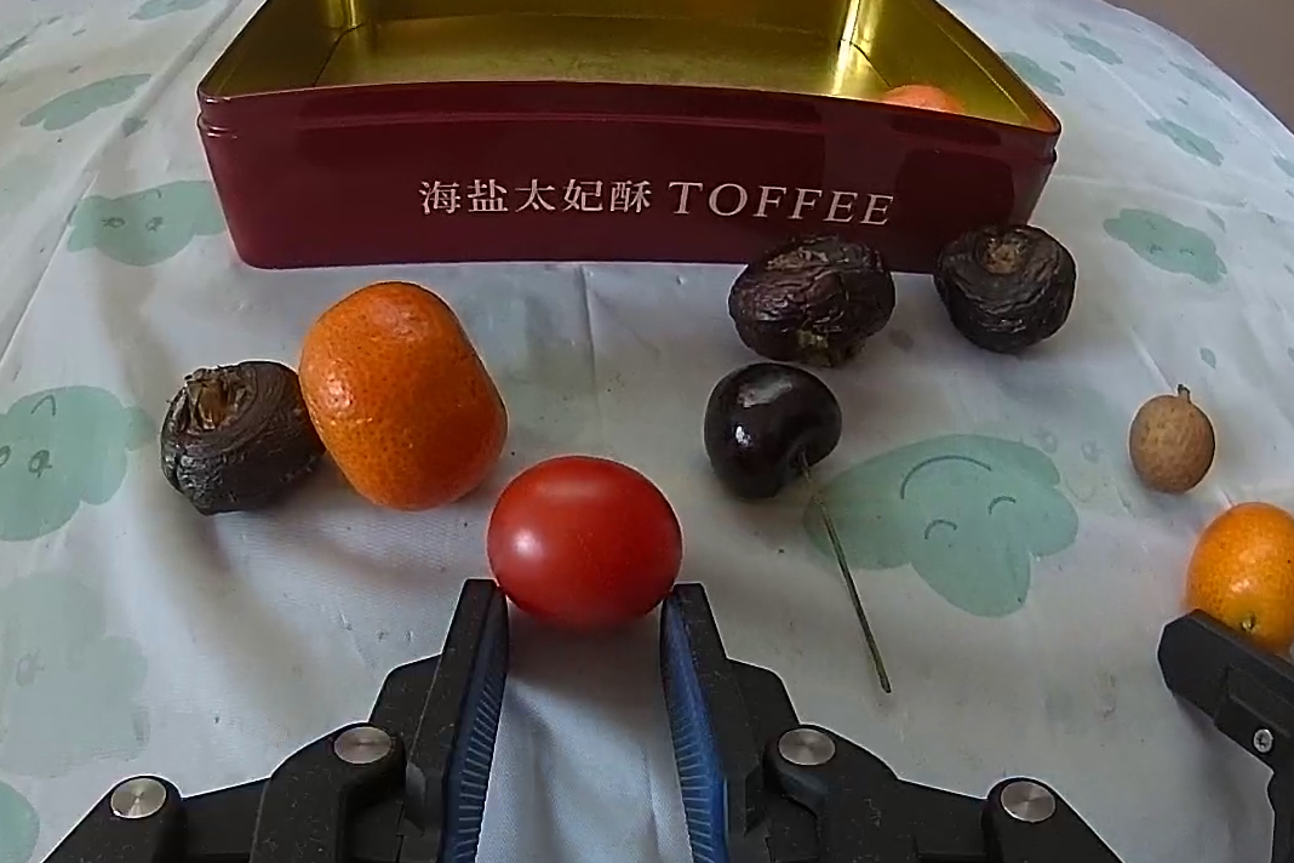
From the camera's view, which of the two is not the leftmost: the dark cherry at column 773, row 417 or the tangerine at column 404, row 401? The dark cherry.
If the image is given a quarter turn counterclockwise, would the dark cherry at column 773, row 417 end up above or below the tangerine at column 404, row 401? Above.
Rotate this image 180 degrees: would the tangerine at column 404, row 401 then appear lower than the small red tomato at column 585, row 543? Yes.
